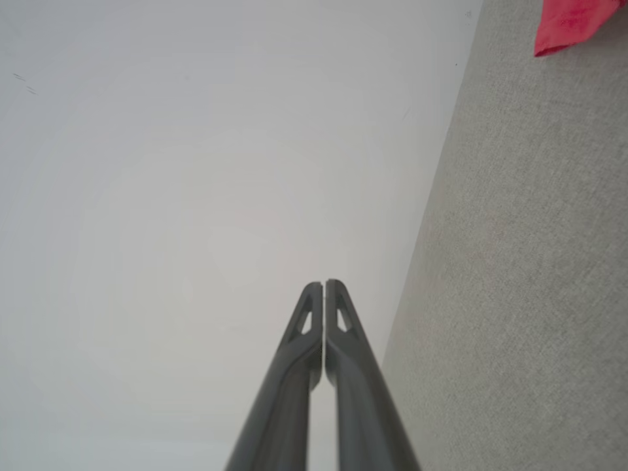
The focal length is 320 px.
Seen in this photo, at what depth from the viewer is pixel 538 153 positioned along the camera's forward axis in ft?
0.666

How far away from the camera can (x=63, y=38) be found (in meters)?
0.467

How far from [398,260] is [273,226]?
0.861 ft

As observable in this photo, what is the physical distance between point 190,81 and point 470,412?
55.6 cm

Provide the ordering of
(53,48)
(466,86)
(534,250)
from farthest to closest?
1. (53,48)
2. (466,86)
3. (534,250)

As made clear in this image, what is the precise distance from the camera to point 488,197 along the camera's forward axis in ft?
0.841

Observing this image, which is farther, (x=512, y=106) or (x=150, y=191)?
(x=150, y=191)

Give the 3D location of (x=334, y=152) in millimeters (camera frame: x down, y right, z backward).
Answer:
(-145, 36, -565)

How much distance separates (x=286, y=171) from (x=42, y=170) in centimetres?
42.7

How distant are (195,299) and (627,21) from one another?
727mm

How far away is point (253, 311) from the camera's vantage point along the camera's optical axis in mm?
721

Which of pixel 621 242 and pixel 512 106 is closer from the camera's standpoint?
pixel 621 242

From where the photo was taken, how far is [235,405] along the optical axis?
864mm

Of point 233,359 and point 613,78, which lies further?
point 233,359

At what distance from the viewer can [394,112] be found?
0.530m

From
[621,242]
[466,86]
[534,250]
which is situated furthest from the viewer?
[466,86]

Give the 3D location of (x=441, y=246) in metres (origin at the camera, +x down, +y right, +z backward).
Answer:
(0.012, 0.135, -0.344)

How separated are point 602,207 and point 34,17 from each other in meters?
0.692

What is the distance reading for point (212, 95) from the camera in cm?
51.8

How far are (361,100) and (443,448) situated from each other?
1.564 ft

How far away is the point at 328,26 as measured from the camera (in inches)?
18.79

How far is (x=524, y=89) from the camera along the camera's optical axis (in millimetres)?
223

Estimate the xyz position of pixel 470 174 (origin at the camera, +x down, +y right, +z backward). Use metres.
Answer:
(-0.054, 0.141, -0.292)
